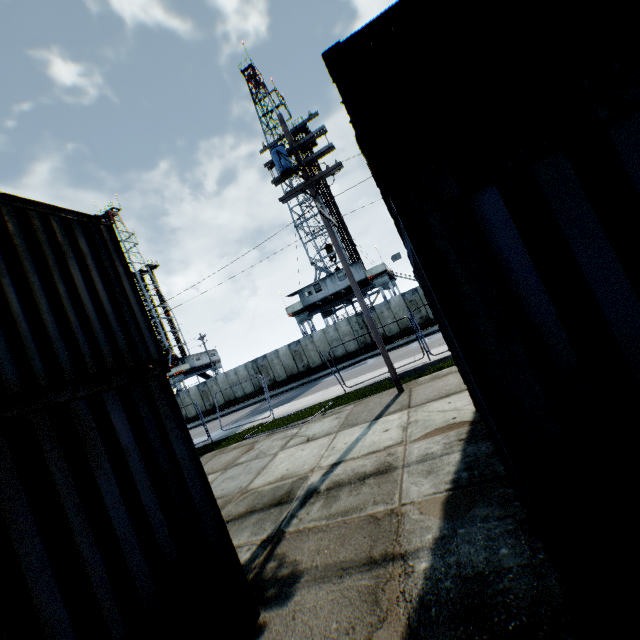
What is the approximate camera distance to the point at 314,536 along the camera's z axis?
4.46 meters

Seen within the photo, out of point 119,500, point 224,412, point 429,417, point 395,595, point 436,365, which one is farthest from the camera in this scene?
point 224,412

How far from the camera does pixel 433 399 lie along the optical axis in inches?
317

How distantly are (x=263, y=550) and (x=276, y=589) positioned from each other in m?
0.98

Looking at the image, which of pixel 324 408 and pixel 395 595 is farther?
pixel 324 408

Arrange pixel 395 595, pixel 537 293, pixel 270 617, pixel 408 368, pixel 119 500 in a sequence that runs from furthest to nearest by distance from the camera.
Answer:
pixel 408 368 → pixel 270 617 → pixel 395 595 → pixel 119 500 → pixel 537 293

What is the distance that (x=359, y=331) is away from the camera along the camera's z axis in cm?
2714

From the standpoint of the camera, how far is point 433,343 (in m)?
18.3

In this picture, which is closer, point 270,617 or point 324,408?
point 270,617

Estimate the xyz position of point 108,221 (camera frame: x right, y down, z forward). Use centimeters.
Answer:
(-379, -177, 574)

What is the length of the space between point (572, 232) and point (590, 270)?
0.19m

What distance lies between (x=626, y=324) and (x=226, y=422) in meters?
24.2

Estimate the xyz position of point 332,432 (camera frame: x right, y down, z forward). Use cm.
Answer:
(35, 314, 893)

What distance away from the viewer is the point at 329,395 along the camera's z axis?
1485 centimetres

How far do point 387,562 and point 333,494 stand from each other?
2.07 metres

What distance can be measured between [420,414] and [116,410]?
623 centimetres

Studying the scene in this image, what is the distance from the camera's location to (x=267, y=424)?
543 inches

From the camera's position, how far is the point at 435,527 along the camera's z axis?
364cm

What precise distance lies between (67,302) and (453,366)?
10.0 metres

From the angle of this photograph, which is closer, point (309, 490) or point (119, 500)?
point (119, 500)

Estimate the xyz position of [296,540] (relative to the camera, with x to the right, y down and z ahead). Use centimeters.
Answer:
(-33, 314, 455)

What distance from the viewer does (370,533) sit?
158 inches

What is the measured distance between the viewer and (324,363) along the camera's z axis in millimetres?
28266
